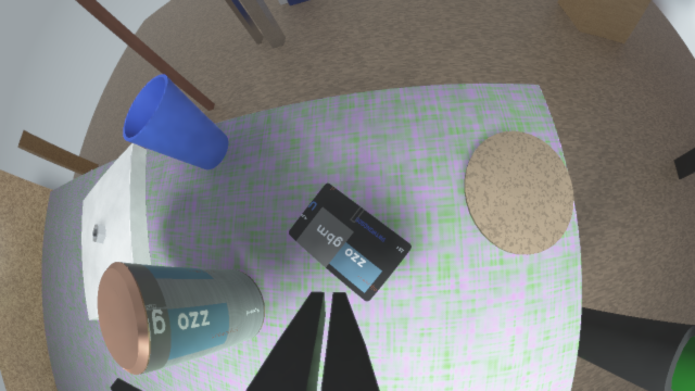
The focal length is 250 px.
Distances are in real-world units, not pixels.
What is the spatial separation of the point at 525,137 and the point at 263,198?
23.5 centimetres

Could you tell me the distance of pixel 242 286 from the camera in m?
0.178

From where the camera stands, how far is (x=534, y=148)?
0.170m

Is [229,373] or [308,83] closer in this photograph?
[229,373]

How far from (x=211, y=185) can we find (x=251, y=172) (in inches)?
2.09

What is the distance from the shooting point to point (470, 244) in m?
0.170

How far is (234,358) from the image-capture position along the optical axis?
188mm

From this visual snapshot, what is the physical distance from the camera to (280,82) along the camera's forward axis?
1.451 m

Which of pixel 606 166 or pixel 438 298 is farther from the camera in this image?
pixel 606 166

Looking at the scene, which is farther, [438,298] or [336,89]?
[336,89]

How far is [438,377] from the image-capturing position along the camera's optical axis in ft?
0.488

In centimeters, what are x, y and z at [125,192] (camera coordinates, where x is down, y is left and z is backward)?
(-0.4, 29.2, -24.6)

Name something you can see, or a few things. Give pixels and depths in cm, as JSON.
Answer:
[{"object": "box", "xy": [118, 219], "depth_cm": 23.8}, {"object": "coaster", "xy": [518, 192], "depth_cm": 16.6}, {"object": "can", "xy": [175, 313], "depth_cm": 10.4}, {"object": "nut", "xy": [100, 234], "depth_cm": 23.2}, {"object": "card", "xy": [349, 241], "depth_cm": 19.2}, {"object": "cup", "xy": [174, 125], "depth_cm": 17.0}]

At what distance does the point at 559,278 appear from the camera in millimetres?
143

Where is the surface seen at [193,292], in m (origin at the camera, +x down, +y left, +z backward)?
(0.058, 0.092, -0.126)

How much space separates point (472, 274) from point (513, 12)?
6.682ft

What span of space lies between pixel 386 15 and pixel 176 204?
5.771ft

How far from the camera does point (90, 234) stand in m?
0.259
